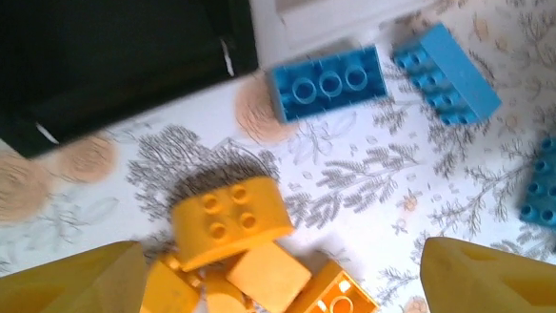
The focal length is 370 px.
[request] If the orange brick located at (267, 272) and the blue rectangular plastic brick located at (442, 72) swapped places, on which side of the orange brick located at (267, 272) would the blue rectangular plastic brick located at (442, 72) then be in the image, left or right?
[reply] left
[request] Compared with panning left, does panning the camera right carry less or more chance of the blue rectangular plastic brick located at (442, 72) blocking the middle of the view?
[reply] more
